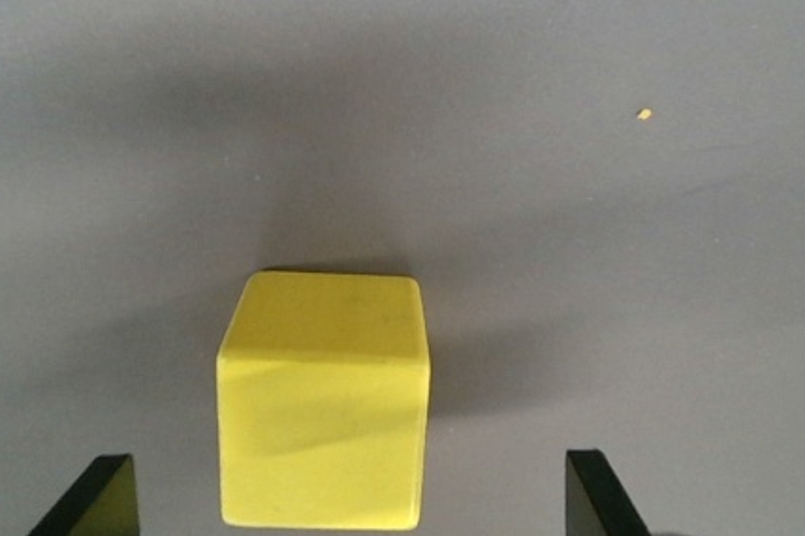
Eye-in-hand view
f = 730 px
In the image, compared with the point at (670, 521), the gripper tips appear higher.
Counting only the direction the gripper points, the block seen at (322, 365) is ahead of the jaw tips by 14 millimetres.
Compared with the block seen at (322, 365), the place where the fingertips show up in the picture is lower.
